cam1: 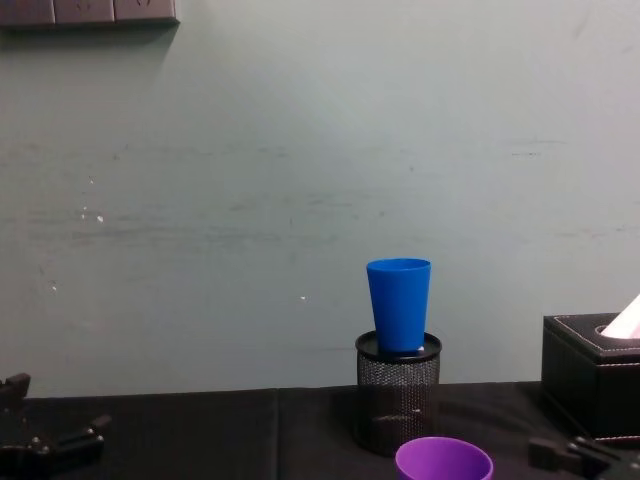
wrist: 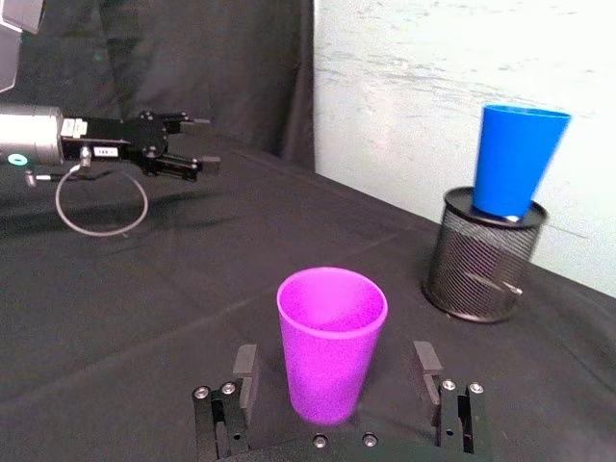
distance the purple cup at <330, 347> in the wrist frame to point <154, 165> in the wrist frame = 0.285 metres.
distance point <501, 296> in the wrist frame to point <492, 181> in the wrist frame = 0.101 metres.
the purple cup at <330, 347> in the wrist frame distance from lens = 0.190 metres.
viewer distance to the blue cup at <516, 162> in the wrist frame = 0.286 metres.
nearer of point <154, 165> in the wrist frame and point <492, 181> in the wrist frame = Point <492, 181> in the wrist frame.
